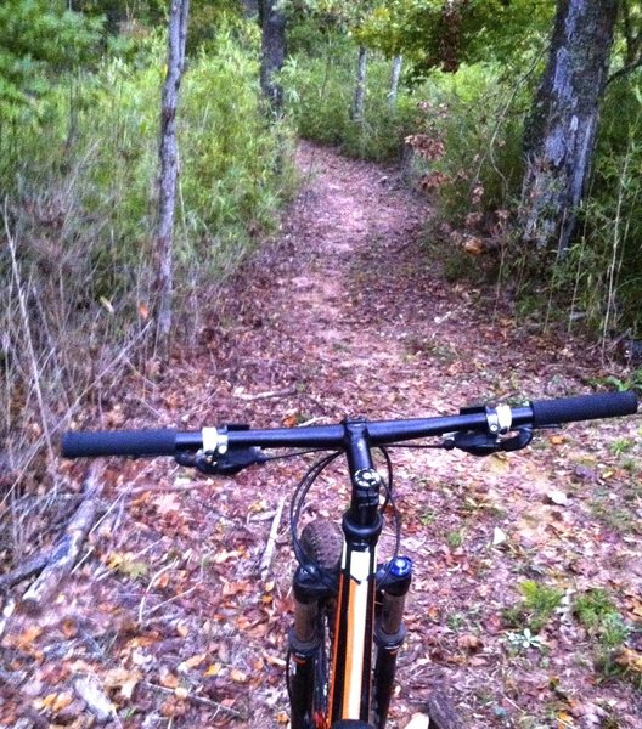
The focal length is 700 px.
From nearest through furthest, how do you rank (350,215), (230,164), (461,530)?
(461,530) < (230,164) < (350,215)

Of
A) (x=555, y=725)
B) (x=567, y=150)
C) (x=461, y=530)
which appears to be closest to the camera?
(x=555, y=725)

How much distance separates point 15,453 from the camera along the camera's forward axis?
371 centimetres

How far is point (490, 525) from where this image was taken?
3965mm

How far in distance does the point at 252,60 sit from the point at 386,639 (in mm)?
9050

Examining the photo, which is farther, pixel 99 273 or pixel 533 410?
pixel 99 273

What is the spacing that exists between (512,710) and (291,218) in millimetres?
8152

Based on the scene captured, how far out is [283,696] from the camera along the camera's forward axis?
295 centimetres

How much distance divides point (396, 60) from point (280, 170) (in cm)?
705

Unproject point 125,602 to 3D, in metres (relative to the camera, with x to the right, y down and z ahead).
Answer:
(-0.92, 1.12, 3.29)

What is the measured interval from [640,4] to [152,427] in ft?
18.3

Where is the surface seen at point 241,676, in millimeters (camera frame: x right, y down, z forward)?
(-345, 1352, 3020)

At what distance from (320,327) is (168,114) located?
101 inches

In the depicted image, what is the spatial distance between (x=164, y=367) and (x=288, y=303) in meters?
2.31

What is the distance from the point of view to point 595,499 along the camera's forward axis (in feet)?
13.6

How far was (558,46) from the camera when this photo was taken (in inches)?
239

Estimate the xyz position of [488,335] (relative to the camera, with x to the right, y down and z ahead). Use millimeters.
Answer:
(1504, -257, 6266)

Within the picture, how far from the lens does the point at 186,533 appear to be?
373 centimetres

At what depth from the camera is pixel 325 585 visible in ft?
6.61

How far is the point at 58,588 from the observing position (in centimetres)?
328

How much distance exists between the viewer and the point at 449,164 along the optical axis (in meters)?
8.06

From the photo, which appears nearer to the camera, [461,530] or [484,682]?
[484,682]

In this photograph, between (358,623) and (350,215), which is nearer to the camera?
(358,623)
